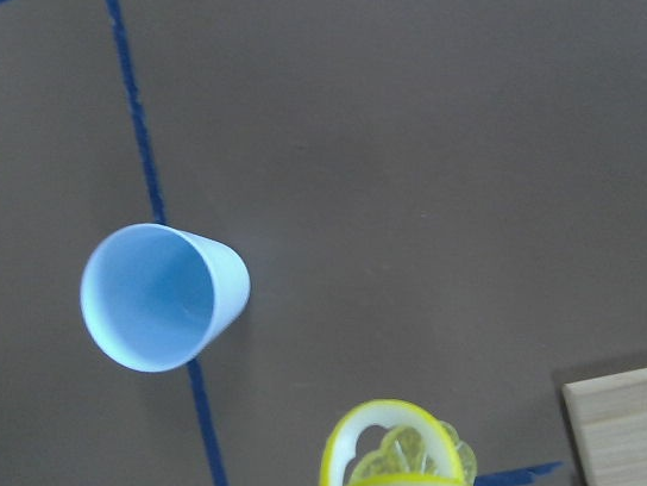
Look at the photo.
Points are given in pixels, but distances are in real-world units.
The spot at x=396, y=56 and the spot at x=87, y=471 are 353 mm apart.
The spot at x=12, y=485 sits 407 mm from the camera.
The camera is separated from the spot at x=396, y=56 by 349 mm.
